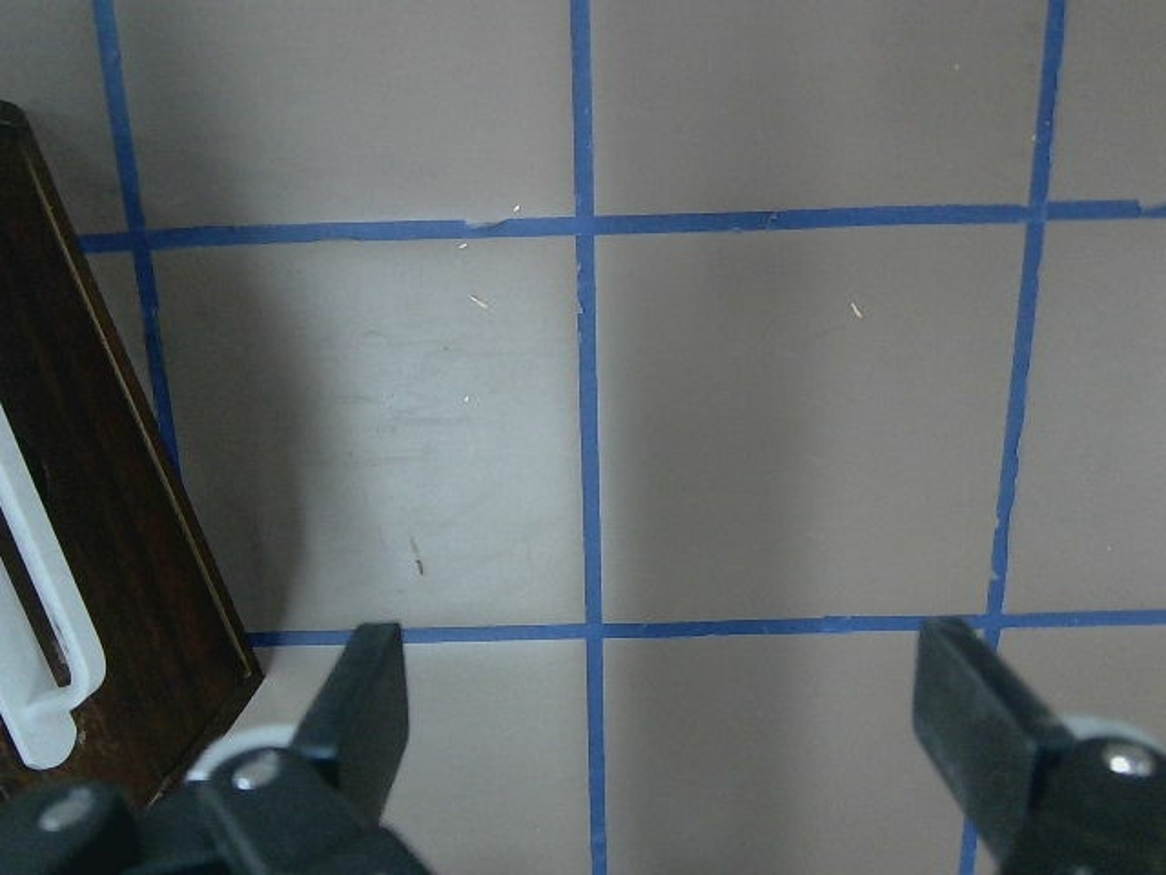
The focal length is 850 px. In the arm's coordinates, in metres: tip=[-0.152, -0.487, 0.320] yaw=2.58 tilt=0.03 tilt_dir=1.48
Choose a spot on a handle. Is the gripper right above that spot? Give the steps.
Handle: at (33, 706)
Where the gripper would land: (624, 372)
Error right in the image: about -0.237 m
Error up in the image: about -0.102 m
Image right, in the arm's axes = (cos(yaw), sin(yaw)) = (cos(2.58), sin(2.58)) = (-0.846, 0.533)
Image up, in the arm's axes = (-sin(yaw), cos(yaw)) = (-0.533, -0.846)
Move = error right * image right + error up * image up = -0.237 * (-0.846, 0.533) + (-0.102) * (-0.533, -0.846) = (0.255, -0.040) m
Goal = tip + move = (-0.152, -0.487) + (0.255, -0.040) = (0.103, -0.527) m
Length of the move = sqrt(0.255^2 + (-0.040)^2) = 0.258 m
Lined up (within 0.02 m)? 0.258 >= 0.02, so no
